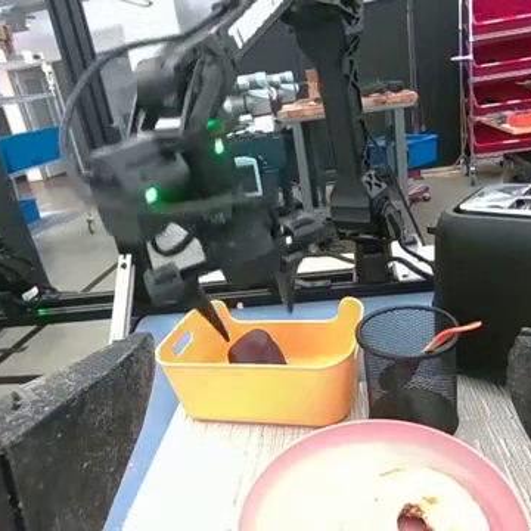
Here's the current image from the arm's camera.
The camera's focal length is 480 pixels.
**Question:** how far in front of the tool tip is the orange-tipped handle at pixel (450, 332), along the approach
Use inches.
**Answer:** Approximately 9.8 inches.

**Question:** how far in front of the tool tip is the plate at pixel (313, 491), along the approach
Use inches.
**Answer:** Approximately 7.4 inches.

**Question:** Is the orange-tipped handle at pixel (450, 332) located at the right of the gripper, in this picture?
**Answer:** Yes.

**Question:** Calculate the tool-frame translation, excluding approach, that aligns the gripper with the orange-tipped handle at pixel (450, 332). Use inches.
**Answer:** 5.0 inches right / 5.1 inches down.

